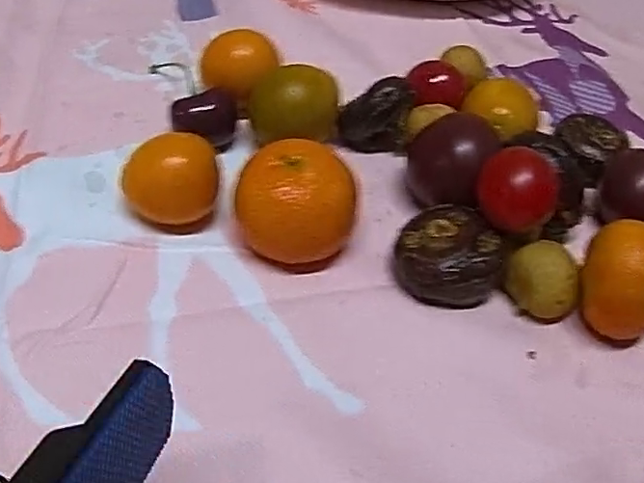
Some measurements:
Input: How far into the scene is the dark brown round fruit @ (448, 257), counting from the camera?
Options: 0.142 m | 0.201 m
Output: 0.201 m
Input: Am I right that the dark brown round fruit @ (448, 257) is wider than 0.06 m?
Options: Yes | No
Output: No
